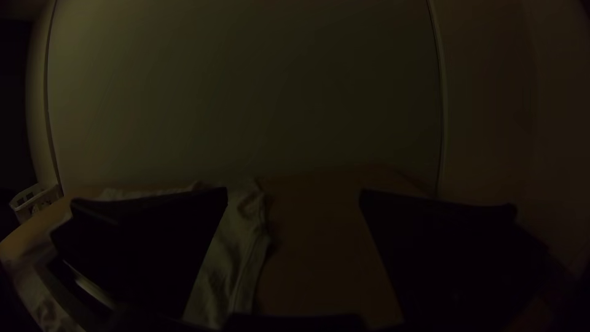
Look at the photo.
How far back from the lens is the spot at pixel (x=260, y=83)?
0.548 m
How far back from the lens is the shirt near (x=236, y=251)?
0.268 m
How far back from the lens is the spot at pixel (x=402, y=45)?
0.540 m
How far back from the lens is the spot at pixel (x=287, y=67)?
0.543 m
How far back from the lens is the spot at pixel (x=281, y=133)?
0.579 m
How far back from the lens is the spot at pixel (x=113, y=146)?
0.562 m
